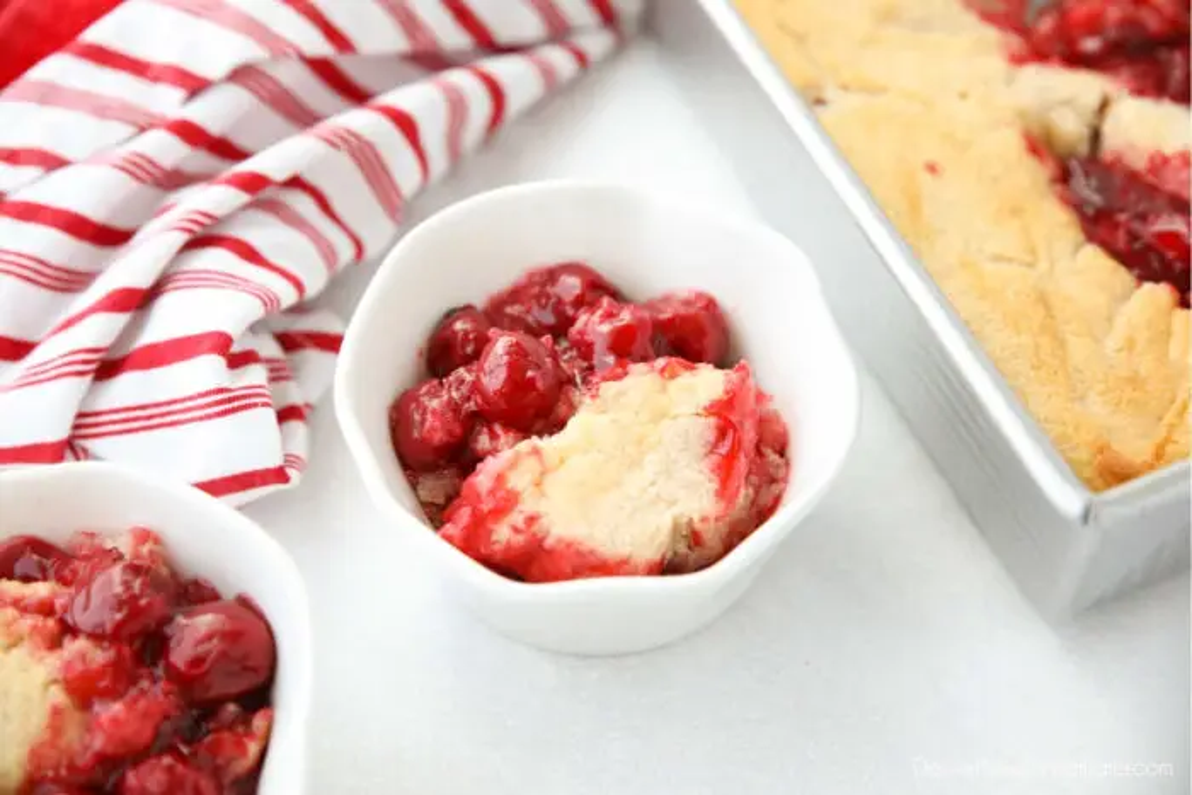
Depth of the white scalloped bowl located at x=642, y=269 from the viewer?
52.4 centimeters
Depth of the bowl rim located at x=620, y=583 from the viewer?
45.0 centimeters
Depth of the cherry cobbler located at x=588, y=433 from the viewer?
47.3 centimeters
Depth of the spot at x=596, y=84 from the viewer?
60.9 centimeters
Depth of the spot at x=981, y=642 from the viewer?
50.8 centimeters
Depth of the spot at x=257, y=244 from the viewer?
53.8 centimeters
